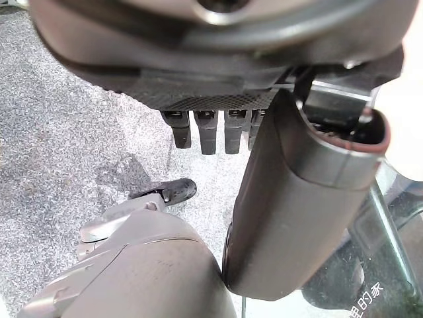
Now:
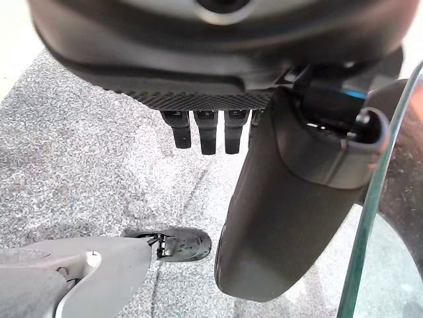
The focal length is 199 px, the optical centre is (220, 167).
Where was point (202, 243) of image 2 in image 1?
[189, 186]
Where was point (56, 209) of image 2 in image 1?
[70, 197]
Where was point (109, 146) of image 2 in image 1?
[86, 136]
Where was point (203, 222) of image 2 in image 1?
[186, 172]
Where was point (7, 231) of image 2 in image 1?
[41, 224]
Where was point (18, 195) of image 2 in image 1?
[34, 196]
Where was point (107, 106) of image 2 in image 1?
[66, 100]
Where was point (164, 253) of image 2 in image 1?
[164, 201]
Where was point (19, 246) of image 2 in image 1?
[56, 230]
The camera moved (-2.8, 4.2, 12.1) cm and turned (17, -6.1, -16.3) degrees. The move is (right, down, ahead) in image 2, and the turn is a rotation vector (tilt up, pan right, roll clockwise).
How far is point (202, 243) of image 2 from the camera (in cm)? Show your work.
Same point in image 1: (189, 186)
Lens distortion: small
Without the rotation = (189, 186) rotated by (-17, 6.1, 16.3) degrees = (196, 240)
Parallax in x = 196 - 202 = -6 px, too small to triangulate
Depth by eye ≈ 43.3 cm
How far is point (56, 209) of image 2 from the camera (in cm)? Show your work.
Same point in image 1: (70, 197)
Lens distortion: small
Without the rotation = (70, 197) rotated by (-17, 6.1, 16.3) degrees = (83, 215)
Parallax in x = 83 - 56 = 27 px
Pixels from centre = 83 - 220 = -137 px
Depth = (focal length × move right - pixels from centre × move ahead) / parallax = (199 × (-2.8) - (-137) × 12.1) / 27 = (-557.2 - (-1657.7)) / 27 = 1100.5 / 27 = 40.8 cm
